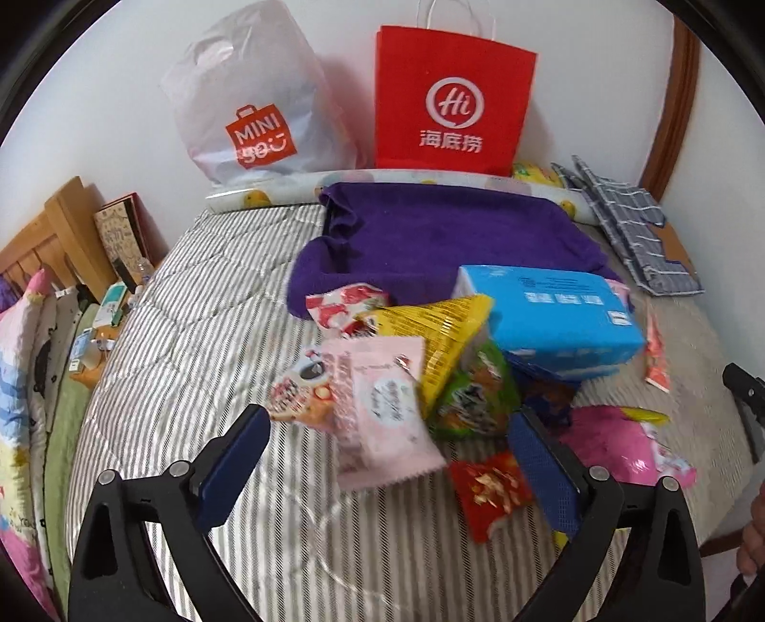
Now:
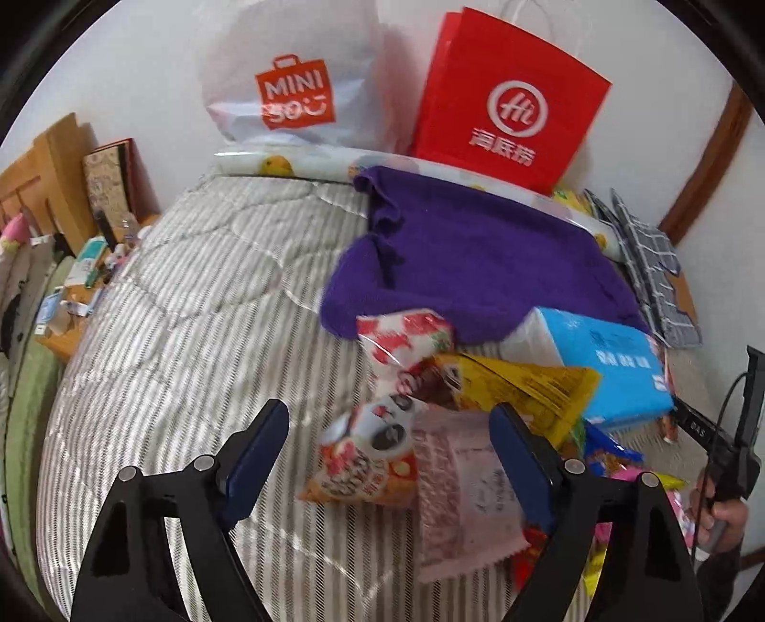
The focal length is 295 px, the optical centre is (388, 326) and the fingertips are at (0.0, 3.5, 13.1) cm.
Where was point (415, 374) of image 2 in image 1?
[350, 332]
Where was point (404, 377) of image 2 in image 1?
[342, 335]
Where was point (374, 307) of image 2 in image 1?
[321, 288]
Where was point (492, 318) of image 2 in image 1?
[431, 285]
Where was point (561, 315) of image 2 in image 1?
[485, 268]
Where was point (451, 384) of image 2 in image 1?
[372, 332]
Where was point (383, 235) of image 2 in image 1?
[342, 237]
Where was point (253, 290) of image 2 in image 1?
[240, 296]
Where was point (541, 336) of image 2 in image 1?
[467, 288]
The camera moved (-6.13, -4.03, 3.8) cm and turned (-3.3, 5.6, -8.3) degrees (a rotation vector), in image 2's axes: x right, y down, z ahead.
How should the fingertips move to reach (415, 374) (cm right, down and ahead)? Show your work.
Match in image 1: (350, 332)
Lens distortion: small
Corrected for the turn = (350, 332) rotated by (3.3, -5.6, 8.3) degrees = (321, 307)
Disparity in x = 321 - 415 = -94 px
Pixels from centre = 321 - 388 = -67 px
Depth = (focal length × move right - pixels from centre × move ahead) / disparity = (295 × (-6.13) - (-67) × 3.8) / (-94) = (-1808.35 - (-254.6)) / (-94) = -1553.75 / (-94) = 16.5 cm
Right of the camera = (x - centre x) × depth / focal length = (415 - 388) × 16.5 / 295 = 1.5 cm
Down from the camera = (y - centre y) × depth / focal length = (374 - 326) × 16.5 / 295 = 2.7 cm
Offset = (right, down, depth) - fingertips = (1.5, 2.7, 16.5) - (0.0, 3.5, 13.1) = (1.5, -0.8, 3.4) cm
If I closed now, would that point be between the fingertips? no
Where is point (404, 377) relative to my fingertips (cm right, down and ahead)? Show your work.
Match in image 1: (342, 335)
Lens distortion: small
Corrected for the turn = (342, 335) rotated by (3.3, -5.6, 8.3) degrees = (312, 309)
Disparity in x = 312 - 404 = -92 px
Pixels from centre = 312 - 388 = -76 px
Depth = (focal length × move right - pixels from centre × move ahead) / disparity = (295 × (-6.13) - (-76) × 3.8) / (-92) = (-1808.35 - (-288.8)) / (-92) = -1519.55 / (-92) = 16.5 cm
Right of the camera = (x - centre x) × depth / focal length = (404 - 388) × 16.5 / 295 = 0.9 cm
Down from the camera = (y - centre y) × depth / focal length = (377 - 326) × 16.5 / 295 = 2.9 cm
Offset = (right, down, depth) - fingertips = (0.9, 2.9, 16.5) - (0.0, 3.5, 13.1) = (0.9, -0.6, 3.4) cm
If I closed now, would that point be between the fingertips? no
